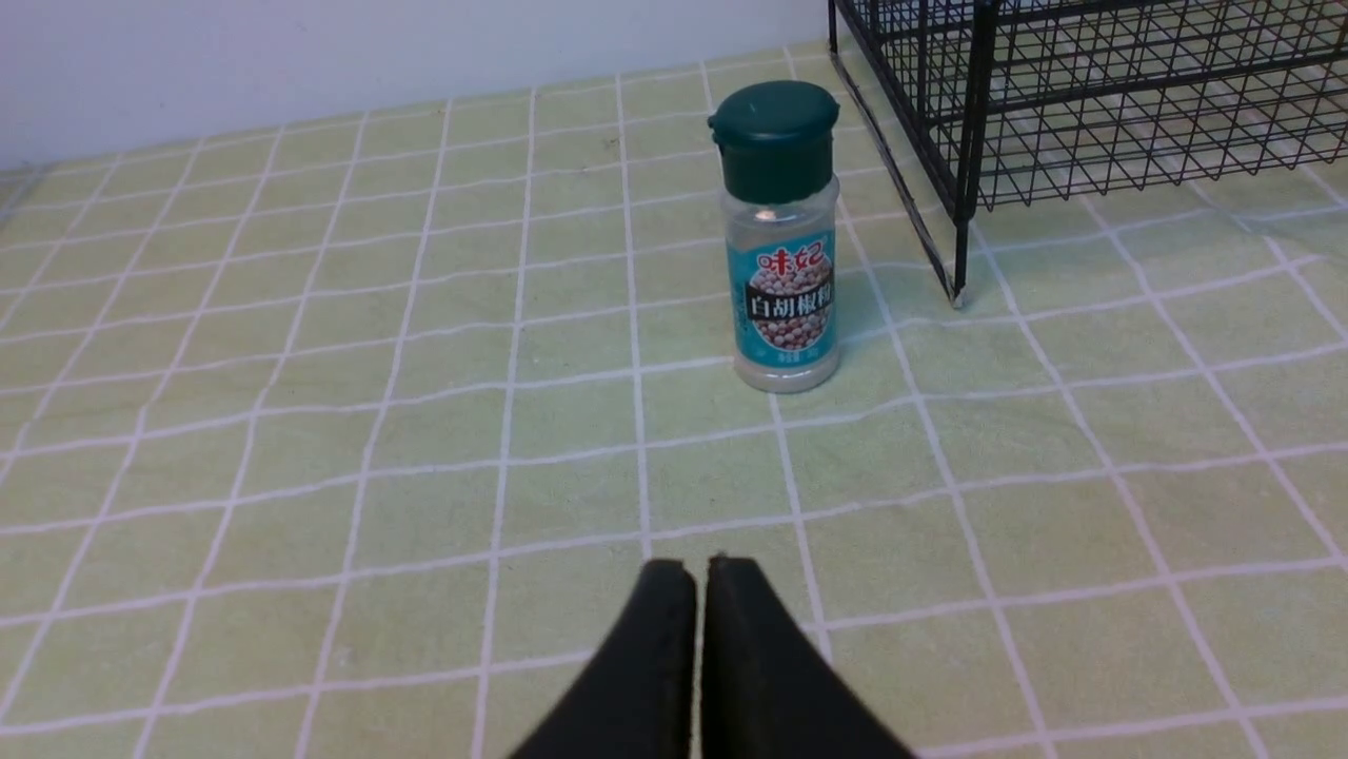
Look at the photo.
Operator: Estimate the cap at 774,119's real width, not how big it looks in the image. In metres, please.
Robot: Approx. 0.034 m.
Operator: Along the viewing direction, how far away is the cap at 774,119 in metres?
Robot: Approx. 0.279 m.
